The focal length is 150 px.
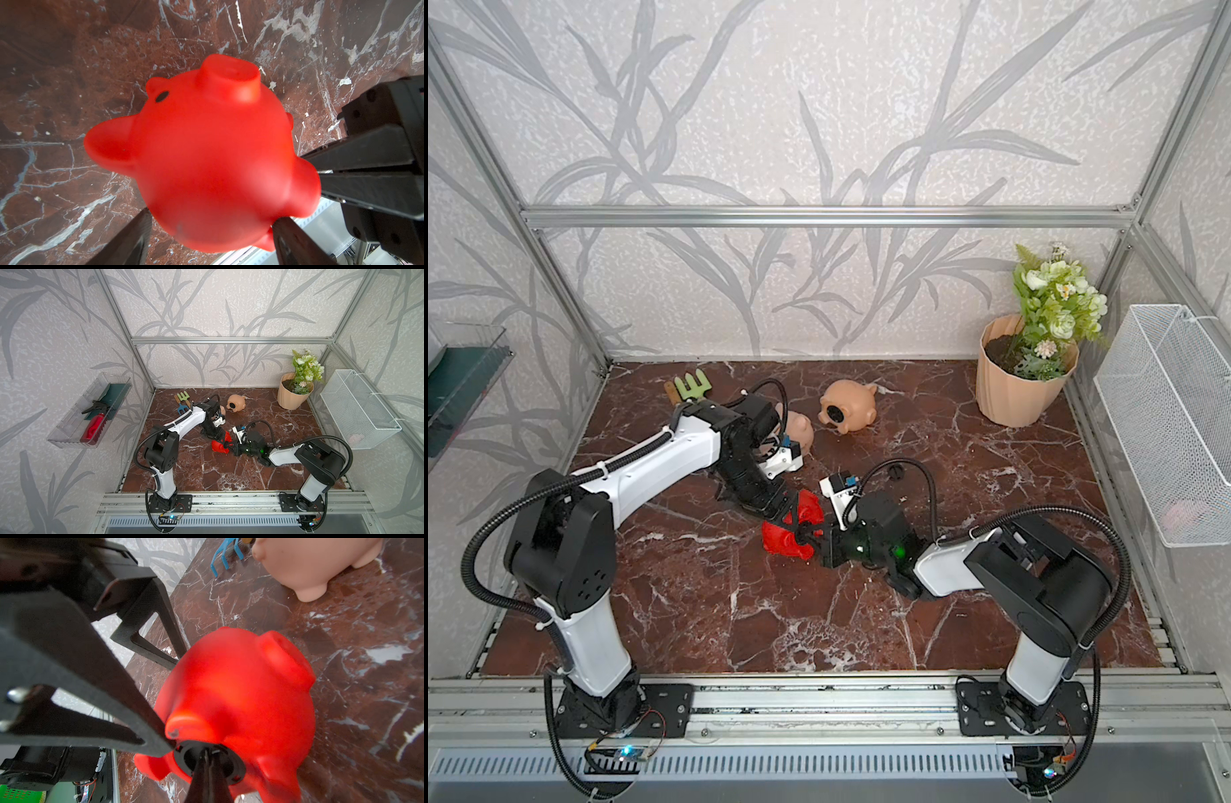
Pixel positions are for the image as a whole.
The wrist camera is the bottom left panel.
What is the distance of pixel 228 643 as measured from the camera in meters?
0.087

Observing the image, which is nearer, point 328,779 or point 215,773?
point 215,773

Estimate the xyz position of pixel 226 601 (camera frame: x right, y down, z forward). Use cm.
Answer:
(3.6, -12.3, 28.1)

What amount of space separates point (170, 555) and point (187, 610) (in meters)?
0.306

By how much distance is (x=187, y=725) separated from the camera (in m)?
0.065

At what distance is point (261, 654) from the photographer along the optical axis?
0.078 m

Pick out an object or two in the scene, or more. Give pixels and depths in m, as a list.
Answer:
- half-hidden black plug [232,769]: 0.086 m

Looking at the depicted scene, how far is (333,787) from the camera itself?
0.335 ft

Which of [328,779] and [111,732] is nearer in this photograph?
[111,732]

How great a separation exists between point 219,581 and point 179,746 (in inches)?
13.21

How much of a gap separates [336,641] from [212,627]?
0.602 ft

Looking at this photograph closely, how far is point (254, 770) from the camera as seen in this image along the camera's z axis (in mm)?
80

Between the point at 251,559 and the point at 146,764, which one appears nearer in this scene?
the point at 146,764

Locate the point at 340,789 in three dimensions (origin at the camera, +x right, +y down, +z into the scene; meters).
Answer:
(0.090, 0.074, 0.100)

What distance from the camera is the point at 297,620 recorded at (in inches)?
6.69

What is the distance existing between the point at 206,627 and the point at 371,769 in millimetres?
262

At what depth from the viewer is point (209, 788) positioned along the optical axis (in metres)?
0.065

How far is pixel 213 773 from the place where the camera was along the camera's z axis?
7.2 centimetres
